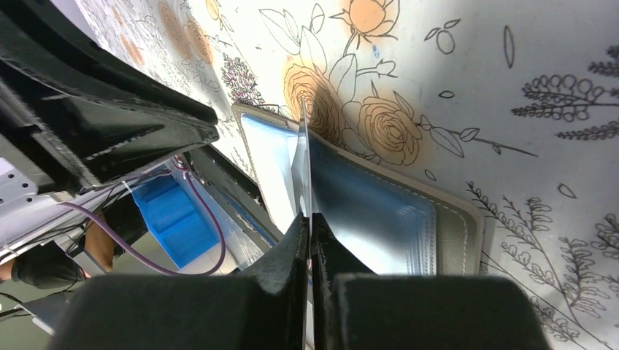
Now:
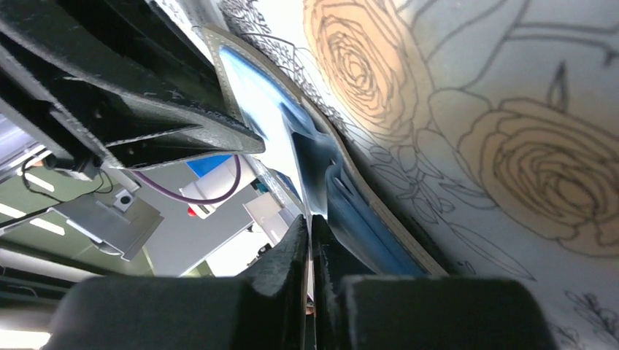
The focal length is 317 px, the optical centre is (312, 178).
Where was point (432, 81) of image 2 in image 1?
[341, 101]
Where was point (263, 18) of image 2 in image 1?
[260, 94]
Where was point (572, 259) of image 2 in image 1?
[410, 170]
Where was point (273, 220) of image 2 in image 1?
hidden
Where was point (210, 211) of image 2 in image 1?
hidden
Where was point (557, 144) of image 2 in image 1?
[382, 111]
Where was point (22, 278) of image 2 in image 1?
out of view
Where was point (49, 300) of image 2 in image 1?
out of view
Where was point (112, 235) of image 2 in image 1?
hidden
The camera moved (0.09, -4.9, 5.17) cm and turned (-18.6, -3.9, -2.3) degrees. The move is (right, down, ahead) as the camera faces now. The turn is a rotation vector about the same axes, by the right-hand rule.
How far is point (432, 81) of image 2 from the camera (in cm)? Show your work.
Same point in image 1: (341, 101)
Lens distortion: small
With the camera's turn undone = (341, 101) rotated by (18.6, 3.9, 2.3) degrees = (375, -22)
Disparity in y = -22 - 81 = -103 px
Pixels from centre = -22 - 178 = -200 px
Depth = (focal length × move down - pixels from centre × move ahead) / disparity = (317 × (-4.9) - (-200) × 5.17) / (-103) = (-1553.3 - (-1034)) / (-103) = -519.3 / (-103) = 5.0 cm
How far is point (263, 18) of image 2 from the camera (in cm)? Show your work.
Same point in image 1: (260, 94)
Lens distortion: small
With the camera's turn undone = (260, 94) rotated by (18.6, 3.9, 2.3) degrees = (282, -32)
Disparity in y = -32 - 18 = -50 px
Pixels from centre = -32 - 178 = -210 px
Depth = (focal length × move down - pixels from centre × move ahead) / disparity = (317 × (-4.9) - (-210) × 5.17) / (-50) = (-1553.3 - (-1085.7)) / (-50) = -467.6 / (-50) = 9.4 cm
